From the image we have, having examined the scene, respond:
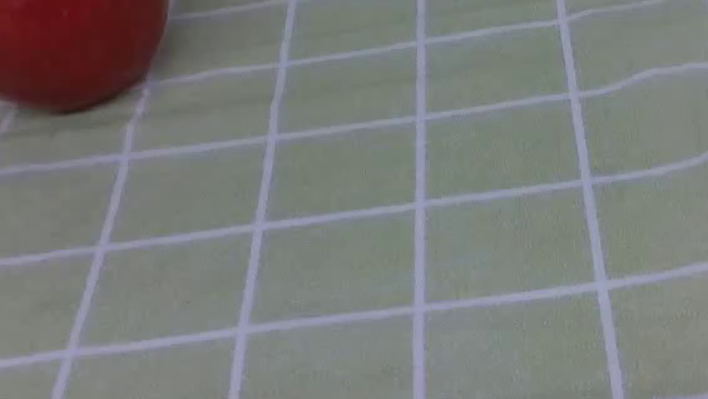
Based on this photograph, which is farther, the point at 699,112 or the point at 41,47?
the point at 41,47

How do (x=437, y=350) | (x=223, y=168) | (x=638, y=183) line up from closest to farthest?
(x=437, y=350), (x=638, y=183), (x=223, y=168)

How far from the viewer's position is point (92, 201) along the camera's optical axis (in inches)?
14.22

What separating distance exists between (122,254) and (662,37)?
178 millimetres

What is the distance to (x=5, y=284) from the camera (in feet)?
1.12

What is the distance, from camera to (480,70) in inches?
14.26

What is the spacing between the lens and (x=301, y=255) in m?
0.32

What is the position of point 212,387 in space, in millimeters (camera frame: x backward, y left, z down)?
(-295, 36, 48)

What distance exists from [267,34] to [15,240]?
4.46 inches

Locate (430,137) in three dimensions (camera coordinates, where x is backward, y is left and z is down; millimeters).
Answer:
(-345, -23, -19)

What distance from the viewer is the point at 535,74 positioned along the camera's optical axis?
35.4cm

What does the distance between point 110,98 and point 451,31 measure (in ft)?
0.39

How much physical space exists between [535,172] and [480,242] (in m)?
0.03

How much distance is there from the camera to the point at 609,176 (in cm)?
31.4

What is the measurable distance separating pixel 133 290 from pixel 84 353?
2.4cm

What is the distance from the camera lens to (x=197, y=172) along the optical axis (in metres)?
0.36

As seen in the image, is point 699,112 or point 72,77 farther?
point 72,77

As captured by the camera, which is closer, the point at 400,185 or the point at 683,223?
the point at 683,223

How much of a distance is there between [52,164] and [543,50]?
163 mm

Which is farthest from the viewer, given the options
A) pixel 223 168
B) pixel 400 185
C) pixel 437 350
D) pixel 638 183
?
pixel 223 168

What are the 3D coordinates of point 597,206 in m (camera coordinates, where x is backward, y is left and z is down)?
(-0.307, -0.067, 0.002)

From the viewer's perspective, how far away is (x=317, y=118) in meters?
0.36

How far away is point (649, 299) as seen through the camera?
0.28 m
